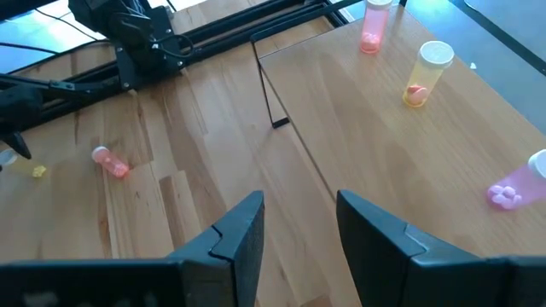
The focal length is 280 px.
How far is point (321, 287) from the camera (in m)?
0.346
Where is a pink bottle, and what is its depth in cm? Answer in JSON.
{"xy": [376, 16], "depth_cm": 28.2}
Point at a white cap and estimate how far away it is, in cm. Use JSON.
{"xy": [437, 54], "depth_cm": 22.9}
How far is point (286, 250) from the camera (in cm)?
37.2
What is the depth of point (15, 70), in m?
0.601
